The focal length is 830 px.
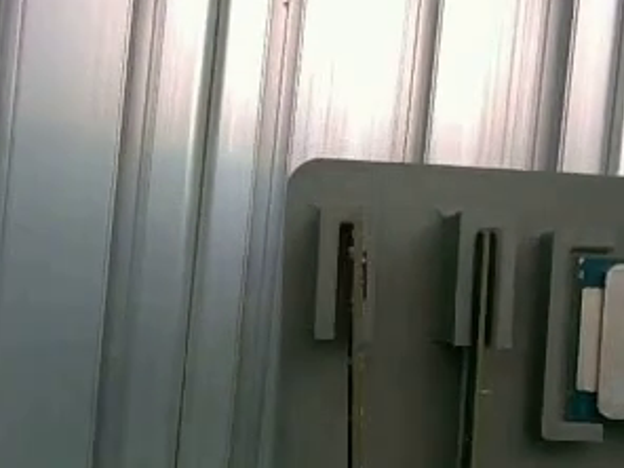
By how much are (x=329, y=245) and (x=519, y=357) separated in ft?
0.209

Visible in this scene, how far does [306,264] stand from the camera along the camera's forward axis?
0.233 meters

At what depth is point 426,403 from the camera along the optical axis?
231mm

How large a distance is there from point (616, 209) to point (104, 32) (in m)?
0.155

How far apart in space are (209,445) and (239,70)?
10.9 cm

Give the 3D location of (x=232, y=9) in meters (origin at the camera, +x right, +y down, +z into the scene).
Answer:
(-0.023, -0.065, 0.246)

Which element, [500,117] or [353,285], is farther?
[500,117]

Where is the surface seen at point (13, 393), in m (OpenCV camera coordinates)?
(-0.086, 0.046, 0.236)

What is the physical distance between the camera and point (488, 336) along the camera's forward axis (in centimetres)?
21.3

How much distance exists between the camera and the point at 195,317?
24.0cm

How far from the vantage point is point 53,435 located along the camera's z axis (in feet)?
0.773

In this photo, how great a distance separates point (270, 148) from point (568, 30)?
94 millimetres

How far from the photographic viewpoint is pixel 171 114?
244 millimetres

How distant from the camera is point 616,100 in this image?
24.8cm

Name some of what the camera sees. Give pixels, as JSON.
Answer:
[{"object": "ram", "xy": [353, 395]}]

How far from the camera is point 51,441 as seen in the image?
0.236m
